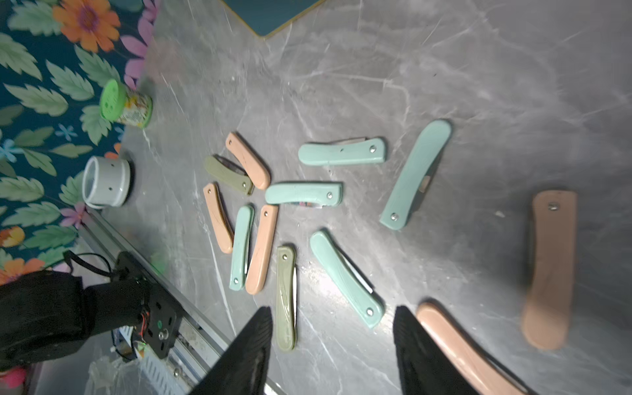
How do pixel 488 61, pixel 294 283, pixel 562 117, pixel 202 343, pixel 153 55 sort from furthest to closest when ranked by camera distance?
pixel 153 55
pixel 202 343
pixel 294 283
pixel 488 61
pixel 562 117

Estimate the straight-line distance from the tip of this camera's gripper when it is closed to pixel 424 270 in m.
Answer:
0.125

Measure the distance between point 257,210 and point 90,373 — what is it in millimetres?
459

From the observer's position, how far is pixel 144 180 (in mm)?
412

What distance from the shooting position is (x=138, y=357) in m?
0.341

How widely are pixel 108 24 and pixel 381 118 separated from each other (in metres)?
0.619

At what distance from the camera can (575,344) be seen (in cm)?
14.5

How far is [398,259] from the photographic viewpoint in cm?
19.8

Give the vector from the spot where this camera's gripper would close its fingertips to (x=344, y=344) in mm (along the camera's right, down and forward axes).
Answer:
(17, 84, 115)

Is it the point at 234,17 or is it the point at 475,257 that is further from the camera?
the point at 234,17

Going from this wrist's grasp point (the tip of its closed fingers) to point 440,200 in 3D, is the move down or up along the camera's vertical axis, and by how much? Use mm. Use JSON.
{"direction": "up", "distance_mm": 44}

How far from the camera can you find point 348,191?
22.7 centimetres

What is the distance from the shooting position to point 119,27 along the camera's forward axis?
1.561ft

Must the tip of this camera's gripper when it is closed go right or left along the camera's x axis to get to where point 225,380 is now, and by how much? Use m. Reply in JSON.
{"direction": "left", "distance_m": 0.027}

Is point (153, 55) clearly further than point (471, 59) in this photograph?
Yes

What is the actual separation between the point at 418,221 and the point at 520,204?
72 mm

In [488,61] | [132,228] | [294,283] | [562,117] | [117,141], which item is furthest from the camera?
[117,141]

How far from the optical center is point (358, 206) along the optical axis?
8.67 inches

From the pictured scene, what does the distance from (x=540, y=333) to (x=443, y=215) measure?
91mm

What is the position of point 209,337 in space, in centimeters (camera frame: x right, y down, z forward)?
(-15.2, 17.8, 29.0)

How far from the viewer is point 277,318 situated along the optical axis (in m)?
0.236

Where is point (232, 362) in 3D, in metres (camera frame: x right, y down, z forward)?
(-0.027, 0.046, 0.064)

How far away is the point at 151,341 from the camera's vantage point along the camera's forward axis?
324 millimetres

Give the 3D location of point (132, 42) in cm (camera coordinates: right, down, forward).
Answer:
(-43.7, -31.5, 49.9)

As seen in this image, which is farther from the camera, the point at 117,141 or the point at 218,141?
the point at 117,141

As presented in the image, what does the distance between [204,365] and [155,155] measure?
0.334 metres

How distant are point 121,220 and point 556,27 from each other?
0.653 metres
